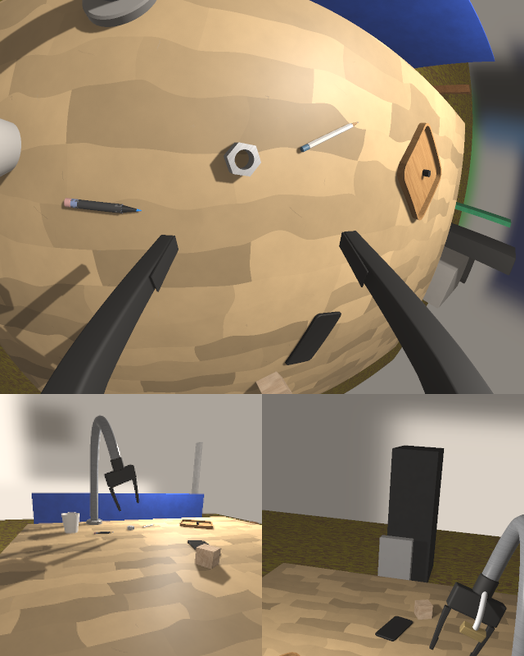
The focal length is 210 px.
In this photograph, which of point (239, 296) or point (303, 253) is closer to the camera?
point (239, 296)

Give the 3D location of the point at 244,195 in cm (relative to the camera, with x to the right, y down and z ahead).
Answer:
(-1.9, -0.1, 23.8)

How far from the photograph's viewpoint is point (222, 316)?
0.267m

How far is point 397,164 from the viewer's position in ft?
1.109

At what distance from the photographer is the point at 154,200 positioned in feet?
0.657

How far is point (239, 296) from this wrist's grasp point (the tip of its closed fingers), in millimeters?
193

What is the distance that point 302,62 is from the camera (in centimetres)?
22.4

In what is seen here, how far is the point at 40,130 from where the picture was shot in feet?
0.421

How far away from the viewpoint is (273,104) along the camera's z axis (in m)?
0.225

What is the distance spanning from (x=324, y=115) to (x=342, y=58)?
100 mm

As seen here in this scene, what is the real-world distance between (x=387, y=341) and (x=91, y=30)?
1.132 meters

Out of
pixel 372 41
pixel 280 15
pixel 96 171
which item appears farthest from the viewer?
pixel 372 41

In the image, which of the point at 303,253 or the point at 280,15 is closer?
the point at 280,15

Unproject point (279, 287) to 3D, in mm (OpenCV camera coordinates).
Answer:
(26, 131, 291)

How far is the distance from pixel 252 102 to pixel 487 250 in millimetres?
1235

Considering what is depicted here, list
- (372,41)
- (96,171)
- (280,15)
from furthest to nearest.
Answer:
(372,41)
(280,15)
(96,171)

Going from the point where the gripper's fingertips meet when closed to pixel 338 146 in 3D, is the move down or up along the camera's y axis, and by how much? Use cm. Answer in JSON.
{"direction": "up", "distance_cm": 9.4}

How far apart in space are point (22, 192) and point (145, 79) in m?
0.197

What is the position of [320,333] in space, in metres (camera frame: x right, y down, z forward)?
(0.119, 0.278, 0.359)

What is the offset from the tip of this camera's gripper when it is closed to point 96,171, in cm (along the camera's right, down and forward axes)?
(-16.6, -5.0, 5.6)

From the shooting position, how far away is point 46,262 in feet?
0.507

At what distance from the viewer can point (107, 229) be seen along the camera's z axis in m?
0.185

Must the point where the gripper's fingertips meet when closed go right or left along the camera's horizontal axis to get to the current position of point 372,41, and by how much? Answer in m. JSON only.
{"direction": "right", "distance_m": 0.189}

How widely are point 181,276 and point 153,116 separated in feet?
0.594

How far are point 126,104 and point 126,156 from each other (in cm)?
5.3

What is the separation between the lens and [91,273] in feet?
0.602
